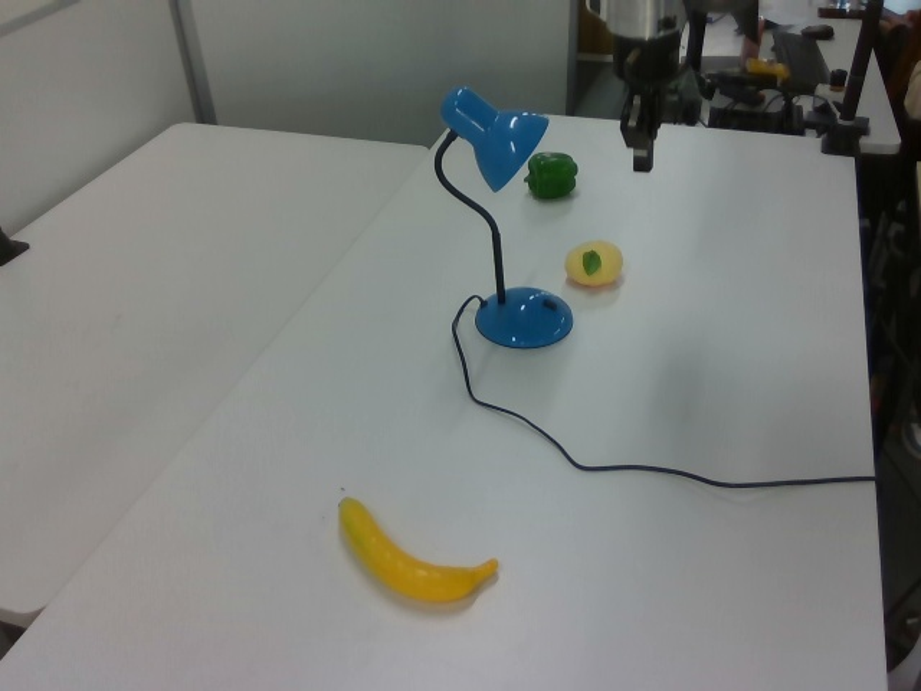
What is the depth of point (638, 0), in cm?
92.6
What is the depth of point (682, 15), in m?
0.951
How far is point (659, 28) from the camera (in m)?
0.943
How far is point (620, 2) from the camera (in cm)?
93.8
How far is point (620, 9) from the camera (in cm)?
94.2
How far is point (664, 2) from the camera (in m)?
0.925
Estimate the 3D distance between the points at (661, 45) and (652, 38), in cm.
1.2
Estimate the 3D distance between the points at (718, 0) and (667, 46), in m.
0.143
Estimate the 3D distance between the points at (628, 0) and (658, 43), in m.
0.062
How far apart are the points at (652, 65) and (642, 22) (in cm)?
5.3
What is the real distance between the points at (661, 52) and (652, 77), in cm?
2.8
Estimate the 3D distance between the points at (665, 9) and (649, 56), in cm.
5.4
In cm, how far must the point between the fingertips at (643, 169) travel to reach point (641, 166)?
1.7
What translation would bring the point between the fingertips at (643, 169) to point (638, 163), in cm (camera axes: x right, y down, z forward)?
-1.1, -0.3, -1.8
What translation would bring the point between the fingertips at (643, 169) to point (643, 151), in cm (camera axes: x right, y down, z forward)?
-0.7, -1.5, -3.1
